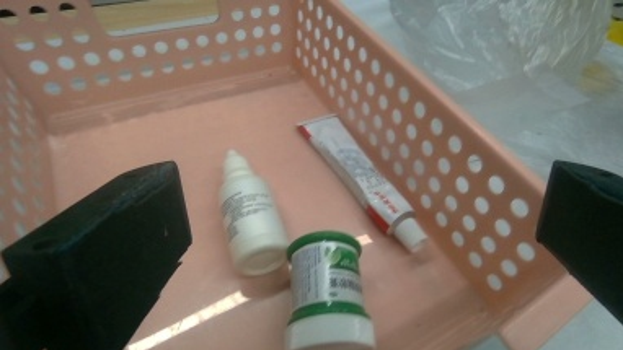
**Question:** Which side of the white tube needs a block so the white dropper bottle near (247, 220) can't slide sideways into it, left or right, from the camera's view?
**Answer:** left

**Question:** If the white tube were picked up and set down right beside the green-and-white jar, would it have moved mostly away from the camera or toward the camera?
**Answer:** toward the camera

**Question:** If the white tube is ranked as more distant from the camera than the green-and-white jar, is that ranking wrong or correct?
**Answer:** correct

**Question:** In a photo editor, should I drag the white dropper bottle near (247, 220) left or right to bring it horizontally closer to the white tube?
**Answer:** right

